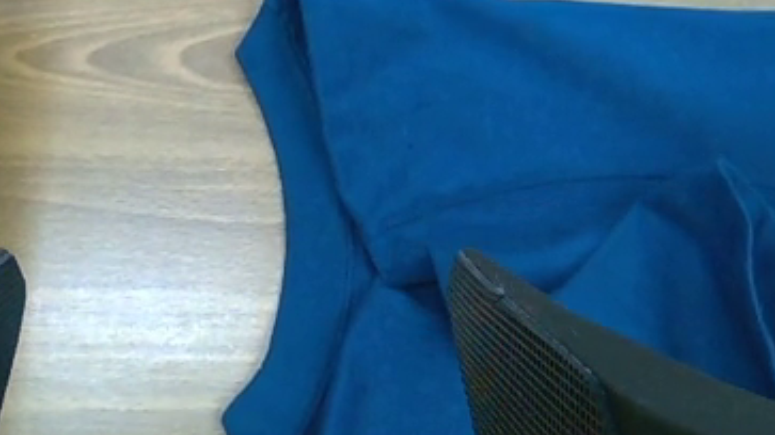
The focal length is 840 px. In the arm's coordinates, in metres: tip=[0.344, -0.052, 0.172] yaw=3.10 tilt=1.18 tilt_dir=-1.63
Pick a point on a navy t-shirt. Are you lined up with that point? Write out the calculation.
Navy t-shirt: at (714, 178)
Where the gripper would land if lowered vertically: (229, 349)
Gap right in the image: about 0.181 m
Gap up in the image: about 0.063 m
Image right, in the arm's axes = (cos(yaw), sin(yaw)) = (cos(3.10), sin(3.10)) = (-0.999, 0.042)
Image up, in the arm's axes = (-sin(yaw), cos(yaw)) = (-0.042, -0.999)
Move = gap right * image right + gap up * image up = 0.181 * (-0.999, 0.042) + 0.063 * (-0.042, -0.999) = (-0.183, -0.055) m
Target = tip + move = (0.344, -0.052) + (-0.183, -0.055) = (0.161, -0.107) m
Length of the move = sqrt((-0.183)^2 + (-0.055)^2) = 0.191 m
Lined up (within 0.02 m)? 0.191 >= 0.02, so no
